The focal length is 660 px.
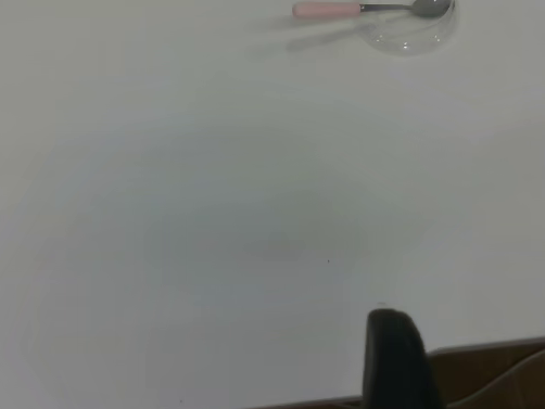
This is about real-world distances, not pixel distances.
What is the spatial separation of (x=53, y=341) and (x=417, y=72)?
0.355 meters

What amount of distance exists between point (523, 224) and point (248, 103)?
235 mm

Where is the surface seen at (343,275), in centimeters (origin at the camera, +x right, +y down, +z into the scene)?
(5.2, 5.2, 49.0)

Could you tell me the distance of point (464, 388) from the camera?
1.190 metres

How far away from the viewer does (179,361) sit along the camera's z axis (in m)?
0.469

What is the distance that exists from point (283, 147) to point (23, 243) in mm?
214

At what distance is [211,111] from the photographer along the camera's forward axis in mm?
549

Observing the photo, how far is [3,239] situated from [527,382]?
0.986 metres

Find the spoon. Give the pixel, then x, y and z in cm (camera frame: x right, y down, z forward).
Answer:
(327, 10), at (4.7, -16.8, 57.8)

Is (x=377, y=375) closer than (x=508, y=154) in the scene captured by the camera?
Yes

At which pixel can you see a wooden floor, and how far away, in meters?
(524,393), 1.181 meters

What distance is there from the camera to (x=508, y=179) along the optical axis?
0.514m

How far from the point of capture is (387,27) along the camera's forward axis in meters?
0.571

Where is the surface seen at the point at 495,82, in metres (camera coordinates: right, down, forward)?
(0.182, -0.099, 0.547)

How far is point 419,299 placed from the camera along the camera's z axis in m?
0.480

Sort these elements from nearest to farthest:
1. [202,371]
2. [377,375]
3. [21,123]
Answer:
1. [377,375]
2. [202,371]
3. [21,123]

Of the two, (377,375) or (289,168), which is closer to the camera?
(377,375)

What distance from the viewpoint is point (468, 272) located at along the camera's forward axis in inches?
19.15

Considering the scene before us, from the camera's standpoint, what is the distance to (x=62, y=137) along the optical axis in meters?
0.545
